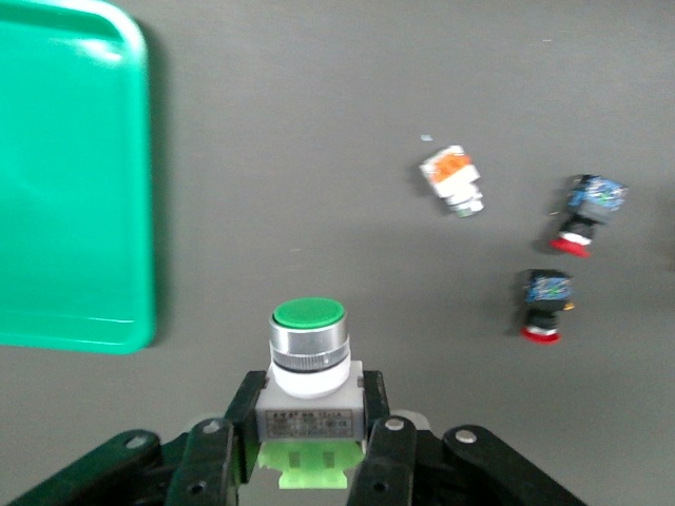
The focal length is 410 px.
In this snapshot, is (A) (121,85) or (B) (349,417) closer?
(B) (349,417)

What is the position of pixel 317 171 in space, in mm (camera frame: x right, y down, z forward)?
(-22, -84, 400)

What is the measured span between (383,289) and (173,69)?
0.294 meters

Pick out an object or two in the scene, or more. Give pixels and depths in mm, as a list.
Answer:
- green-capped button (308, 358): 138 mm

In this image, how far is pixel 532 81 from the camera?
1.240 feet

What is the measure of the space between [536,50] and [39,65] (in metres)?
0.449

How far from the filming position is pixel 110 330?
436 mm

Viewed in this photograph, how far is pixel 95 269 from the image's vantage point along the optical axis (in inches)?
16.75

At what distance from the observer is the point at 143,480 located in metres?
0.104

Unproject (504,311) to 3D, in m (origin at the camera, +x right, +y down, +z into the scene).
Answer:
(0.183, 0.060, 0.454)

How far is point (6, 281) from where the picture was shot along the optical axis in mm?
428

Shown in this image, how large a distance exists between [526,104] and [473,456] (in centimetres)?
37.2

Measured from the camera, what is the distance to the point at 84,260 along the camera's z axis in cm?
42.2

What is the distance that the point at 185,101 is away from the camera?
0.377 m

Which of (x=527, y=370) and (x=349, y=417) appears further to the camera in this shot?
(x=527, y=370)

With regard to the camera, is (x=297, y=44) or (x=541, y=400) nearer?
(x=297, y=44)

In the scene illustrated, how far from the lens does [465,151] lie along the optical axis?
1.304ft

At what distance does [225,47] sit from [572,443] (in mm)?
601
